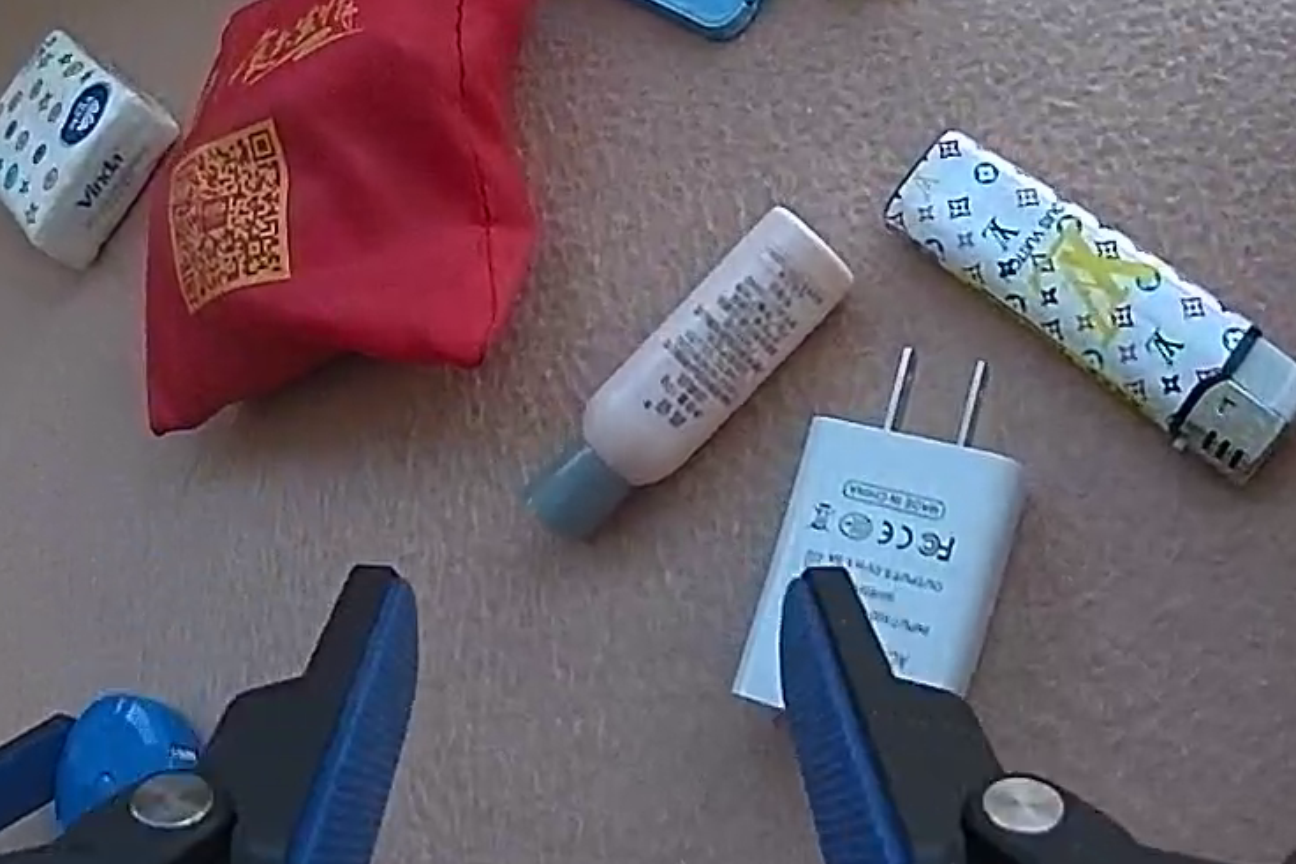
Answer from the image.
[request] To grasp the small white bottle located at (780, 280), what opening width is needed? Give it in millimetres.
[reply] Roughly 20 mm.
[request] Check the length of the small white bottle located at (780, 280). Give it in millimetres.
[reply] Roughly 70 mm.
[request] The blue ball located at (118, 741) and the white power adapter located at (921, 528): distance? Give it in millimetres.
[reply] Roughly 185 mm.
